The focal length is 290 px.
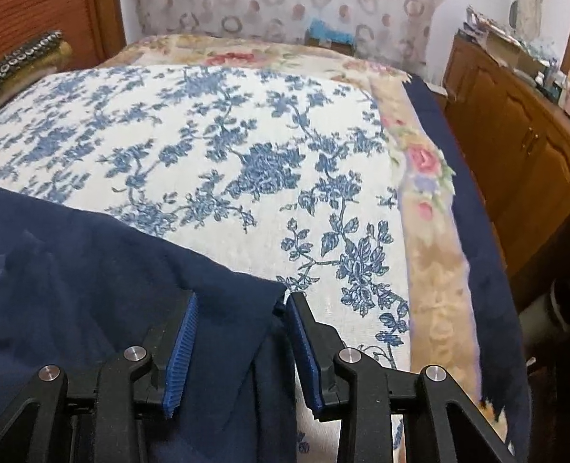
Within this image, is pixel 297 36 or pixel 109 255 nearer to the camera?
pixel 109 255

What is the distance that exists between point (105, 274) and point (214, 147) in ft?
0.462

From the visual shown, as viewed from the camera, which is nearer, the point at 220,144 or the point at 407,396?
the point at 407,396

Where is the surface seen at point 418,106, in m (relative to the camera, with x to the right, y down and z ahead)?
(0.533, -0.471, 0.980)

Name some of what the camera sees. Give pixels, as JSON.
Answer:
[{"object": "wooden dresser", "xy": [534, 155]}]

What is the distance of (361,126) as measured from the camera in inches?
10.70

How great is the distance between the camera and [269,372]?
0.379ft

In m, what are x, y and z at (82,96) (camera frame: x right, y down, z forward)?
(-0.258, -0.179, 0.286)

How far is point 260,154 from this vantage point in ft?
0.743

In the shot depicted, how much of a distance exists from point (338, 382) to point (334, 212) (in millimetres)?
134

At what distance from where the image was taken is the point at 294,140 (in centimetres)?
24.4

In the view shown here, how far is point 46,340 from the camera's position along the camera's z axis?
9.8cm

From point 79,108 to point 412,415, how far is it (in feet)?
1.293

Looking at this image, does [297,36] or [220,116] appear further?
[297,36]

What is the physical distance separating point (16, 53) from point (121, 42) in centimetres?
204.2

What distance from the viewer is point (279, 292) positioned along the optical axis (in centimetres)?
13.5

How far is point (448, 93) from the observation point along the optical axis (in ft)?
5.642

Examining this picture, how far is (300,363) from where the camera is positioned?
0.087m
